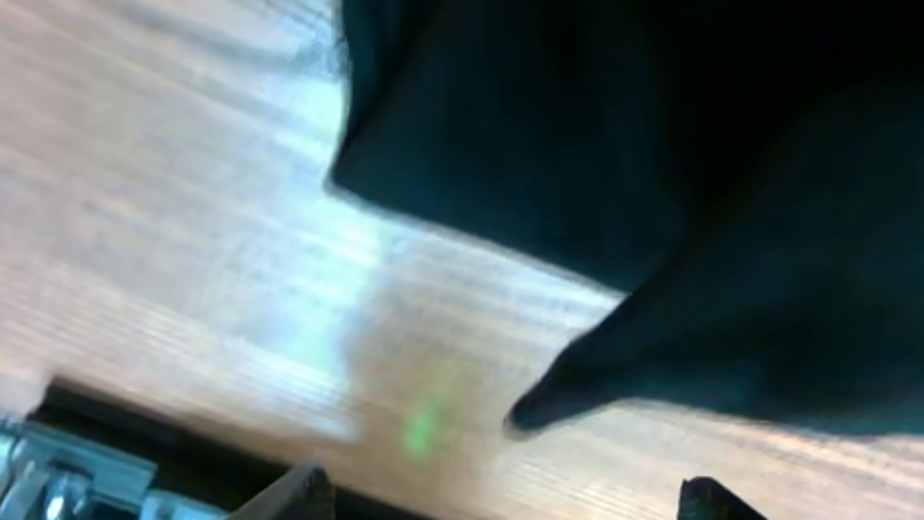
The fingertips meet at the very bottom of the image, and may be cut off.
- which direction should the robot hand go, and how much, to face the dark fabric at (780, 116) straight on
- To point right at the dark fabric at (780, 116), I need to shift 0.051 meters right and 0.046 meters up.
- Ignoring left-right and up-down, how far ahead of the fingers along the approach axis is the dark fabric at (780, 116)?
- Only counting the approach direction, the dark fabric at (780, 116) is forward of the fingertip plane by 0.048 meters.
